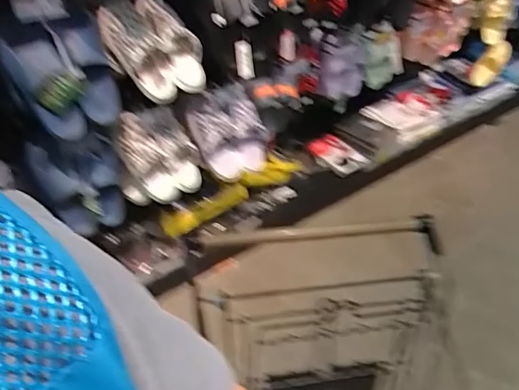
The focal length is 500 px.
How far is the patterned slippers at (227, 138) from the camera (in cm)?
145.7
